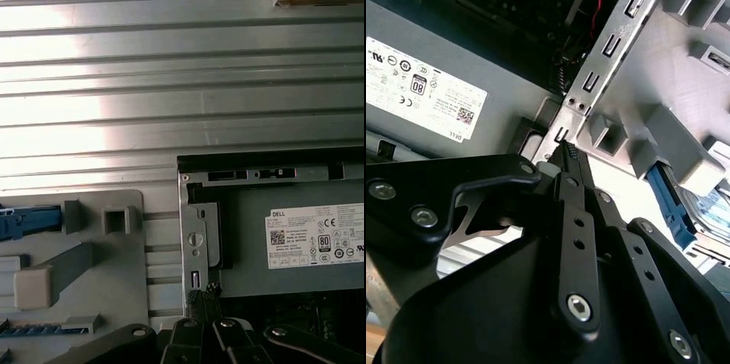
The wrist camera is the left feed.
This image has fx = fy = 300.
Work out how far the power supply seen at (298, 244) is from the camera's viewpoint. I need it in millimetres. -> The depth is 213 mm.
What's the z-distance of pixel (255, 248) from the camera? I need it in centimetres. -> Roughly 21.3 cm.
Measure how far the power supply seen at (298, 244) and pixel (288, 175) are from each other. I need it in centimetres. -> Roughly 5.1 cm.
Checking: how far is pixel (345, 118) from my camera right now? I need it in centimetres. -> Looks like 37.6 cm.
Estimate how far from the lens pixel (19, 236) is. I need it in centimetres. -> 24.5 cm, roughly.
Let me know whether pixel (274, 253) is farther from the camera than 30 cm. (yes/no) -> no
